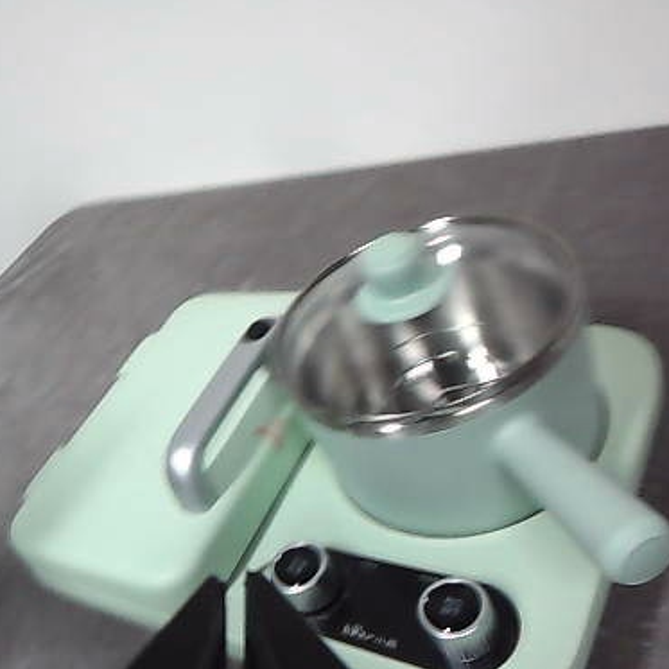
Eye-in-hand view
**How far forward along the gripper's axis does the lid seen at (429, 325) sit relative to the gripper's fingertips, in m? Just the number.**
0.288

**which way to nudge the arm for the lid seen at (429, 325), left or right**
right

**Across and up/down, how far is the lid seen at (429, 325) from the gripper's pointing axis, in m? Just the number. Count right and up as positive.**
[0.099, -0.036]

